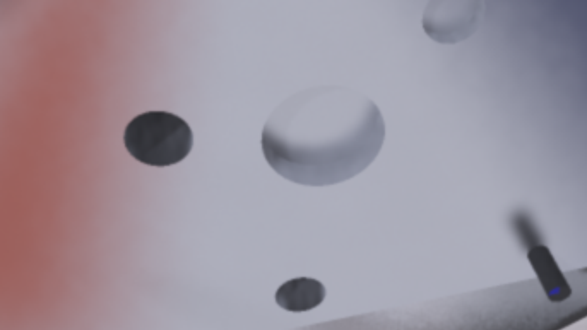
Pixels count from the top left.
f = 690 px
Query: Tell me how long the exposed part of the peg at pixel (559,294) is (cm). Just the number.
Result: 1.3
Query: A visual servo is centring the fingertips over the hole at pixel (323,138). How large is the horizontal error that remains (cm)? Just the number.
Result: 2.4
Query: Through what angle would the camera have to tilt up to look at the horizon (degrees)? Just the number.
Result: 51
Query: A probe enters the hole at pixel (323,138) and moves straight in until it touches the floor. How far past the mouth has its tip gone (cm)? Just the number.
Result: 0.7
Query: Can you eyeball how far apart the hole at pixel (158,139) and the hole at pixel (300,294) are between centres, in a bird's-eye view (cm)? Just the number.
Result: 5.7
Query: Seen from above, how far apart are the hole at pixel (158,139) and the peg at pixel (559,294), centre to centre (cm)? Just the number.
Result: 9.6
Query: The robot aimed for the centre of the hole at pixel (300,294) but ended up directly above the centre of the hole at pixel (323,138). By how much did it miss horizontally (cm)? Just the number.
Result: 4.7
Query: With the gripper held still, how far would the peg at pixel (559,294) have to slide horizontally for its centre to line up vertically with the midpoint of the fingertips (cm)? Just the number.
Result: 9.1
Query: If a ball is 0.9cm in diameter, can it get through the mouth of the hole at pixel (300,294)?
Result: yes
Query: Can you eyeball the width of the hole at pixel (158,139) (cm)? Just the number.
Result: 1.4
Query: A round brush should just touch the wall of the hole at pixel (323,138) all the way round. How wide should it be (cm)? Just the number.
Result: 2.5
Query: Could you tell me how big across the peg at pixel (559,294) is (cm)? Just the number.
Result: 0.6
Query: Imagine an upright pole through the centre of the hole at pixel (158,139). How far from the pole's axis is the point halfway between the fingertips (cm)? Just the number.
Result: 1.2
